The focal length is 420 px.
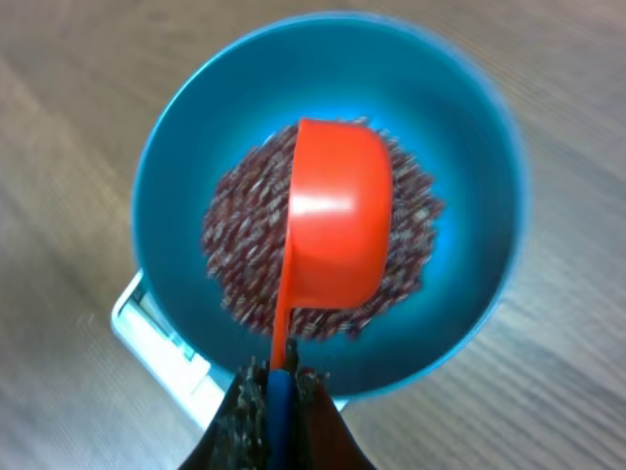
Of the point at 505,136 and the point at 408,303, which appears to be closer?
the point at 505,136

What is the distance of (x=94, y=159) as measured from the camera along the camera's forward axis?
31.9cm

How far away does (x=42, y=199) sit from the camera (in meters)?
0.32

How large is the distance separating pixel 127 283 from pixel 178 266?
11.0 cm

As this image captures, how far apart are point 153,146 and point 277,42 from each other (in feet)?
0.25

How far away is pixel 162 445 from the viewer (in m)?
0.27

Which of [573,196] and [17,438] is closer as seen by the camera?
[573,196]

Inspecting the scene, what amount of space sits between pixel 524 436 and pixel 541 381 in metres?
0.03

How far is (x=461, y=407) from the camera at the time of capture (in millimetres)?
251

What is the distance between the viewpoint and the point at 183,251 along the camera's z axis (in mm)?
218

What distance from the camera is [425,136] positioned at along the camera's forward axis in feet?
0.74

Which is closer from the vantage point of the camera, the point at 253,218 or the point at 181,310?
the point at 181,310

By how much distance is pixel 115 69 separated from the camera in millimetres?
331

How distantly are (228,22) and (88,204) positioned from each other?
0.18m

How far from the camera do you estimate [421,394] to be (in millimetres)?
255

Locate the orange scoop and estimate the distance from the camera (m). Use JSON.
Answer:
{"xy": [331, 214], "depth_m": 0.132}

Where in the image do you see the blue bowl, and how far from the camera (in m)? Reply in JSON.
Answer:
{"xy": [170, 156], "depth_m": 0.207}

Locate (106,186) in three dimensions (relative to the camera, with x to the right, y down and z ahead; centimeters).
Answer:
(-15.8, -3.7, 31.4)

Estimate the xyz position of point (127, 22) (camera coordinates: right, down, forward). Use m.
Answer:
(-0.153, -0.175, 0.337)
